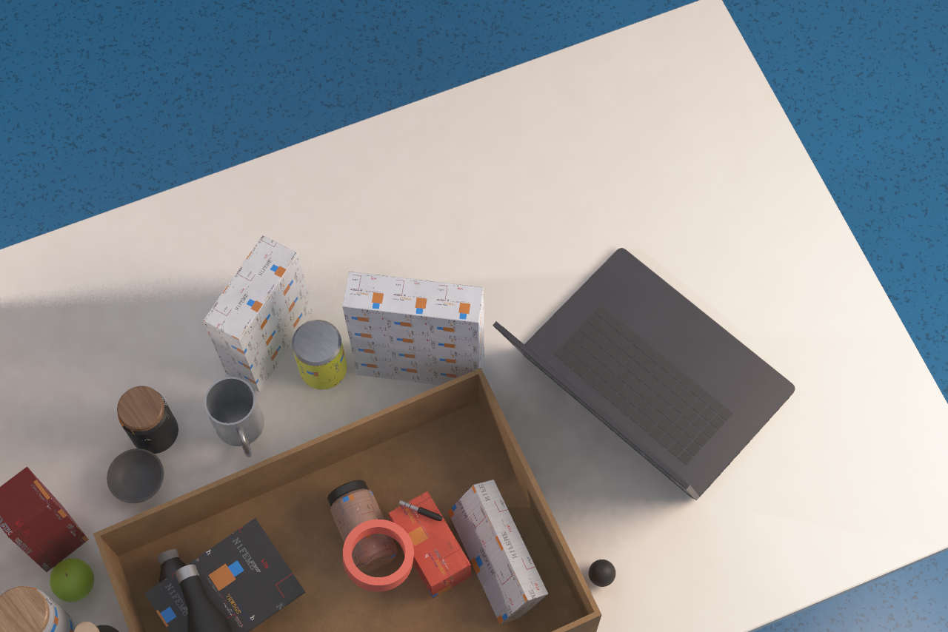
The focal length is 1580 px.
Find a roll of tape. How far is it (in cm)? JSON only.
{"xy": [381, 529], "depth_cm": 224.3}
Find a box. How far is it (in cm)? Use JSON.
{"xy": [497, 552], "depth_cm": 224.0}
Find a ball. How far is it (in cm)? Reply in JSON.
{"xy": [601, 573], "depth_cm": 227.1}
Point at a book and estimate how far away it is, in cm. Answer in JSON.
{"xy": [233, 582], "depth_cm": 223.6}
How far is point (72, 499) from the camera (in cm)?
236.1
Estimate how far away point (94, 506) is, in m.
2.357
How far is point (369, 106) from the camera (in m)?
3.317
